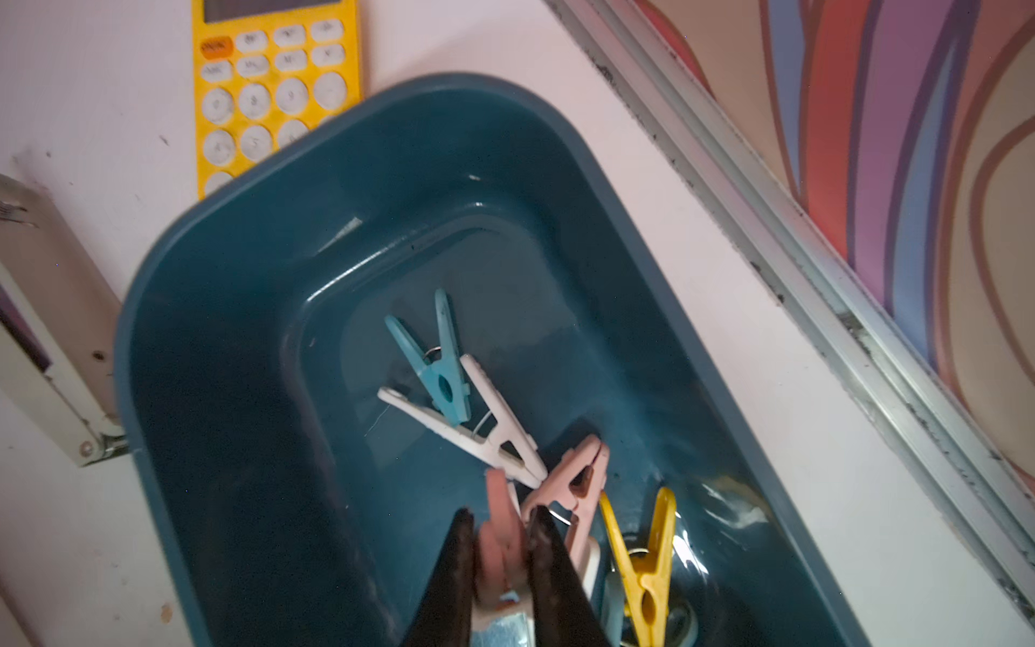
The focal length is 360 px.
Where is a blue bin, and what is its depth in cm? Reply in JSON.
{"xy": [450, 190], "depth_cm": 16.4}
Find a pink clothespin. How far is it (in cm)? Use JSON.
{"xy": [587, 459], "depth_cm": 14.9}
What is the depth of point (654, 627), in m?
0.141
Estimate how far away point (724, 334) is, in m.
0.163
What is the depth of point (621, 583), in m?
0.143
